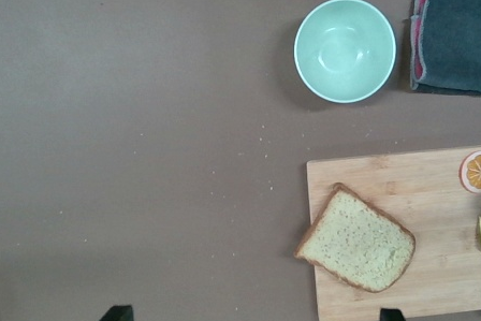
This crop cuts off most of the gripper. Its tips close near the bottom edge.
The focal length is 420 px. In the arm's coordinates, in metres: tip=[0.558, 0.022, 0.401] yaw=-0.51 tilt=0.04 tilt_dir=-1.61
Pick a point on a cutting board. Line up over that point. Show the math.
Cutting board: pixel (418, 187)
Where the gripper would land: (272, 166)
Gap right in the image ≈ 0.197 m
Gap up in the image ≈ -0.030 m
Image right, in the arm's axes = (cos(yaw), sin(yaw)) = (cos(-0.51), sin(-0.51)) = (0.873, -0.488)
Image up, in the arm's axes = (-sin(yaw), cos(yaw)) = (0.488, 0.873)
Move = gap right · image right + gap up · image up = 0.197 · (0.873, -0.488) + (-0.030) · (0.488, 0.873) = (0.157, -0.122) m
Goal = tip + move = (0.558, 0.022) + (0.157, -0.122) = (0.715, -0.100) m
Distance to move = √(0.157² + (-0.122)²) = 0.199 m
Lined up before the move (within 0.02 m)? 0.199 ≥ 0.02, so no
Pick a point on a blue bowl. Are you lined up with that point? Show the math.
Blue bowl: pixel (346, 39)
Where the gripper would land: (272, 166)
Gap right in the image ≈ 0.095 m
Gap up in the image ≈ 0.163 m
Image right, in the arm's axes = (cos(yaw), sin(yaw)) = (cos(-0.51), sin(-0.51)) = (0.873, -0.488)
Image up, in the arm's axes = (-sin(yaw), cos(yaw)) = (0.488, 0.873)
Move = gap right · image right + gap up · image up = 0.095 · (0.873, -0.488) + 0.163 · (0.488, 0.873) = (0.162, 0.096) m
Goal = tip + move = (0.558, 0.022) + (0.162, 0.096) = (0.720, 0.118) m
Distance to move = √(0.162² + 0.096²) = 0.188 m
Lined up (within 0.02 m)? 0.188 ≥ 0.02, so no
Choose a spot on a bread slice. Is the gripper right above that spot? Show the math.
Bread slice: pixel (353, 239)
Where the gripper would land: (272, 166)
Gap right in the image ≈ 0.107 m
Gap up in the image ≈ -0.096 m
Image right, in the arm's axes = (cos(yaw), sin(yaw)) = (cos(-0.51), sin(-0.51)) = (0.873, -0.488)
Image up, in the arm's axes = (-sin(yaw), cos(yaw)) = (0.488, 0.873)
Move = gap right · image right + gap up · image up = 0.107 · (0.873, -0.488) + (-0.096) · (0.488, 0.873) = (0.047, -0.136) m
Goal = tip + move = (0.558, 0.022) + (0.047, -0.136) = (0.605, -0.114) m
Distance to move = √(0.047² + (-0.136)²) = 0.144 m
Lined up (within 0.02 m)? 0.144 ≥ 0.02, so no
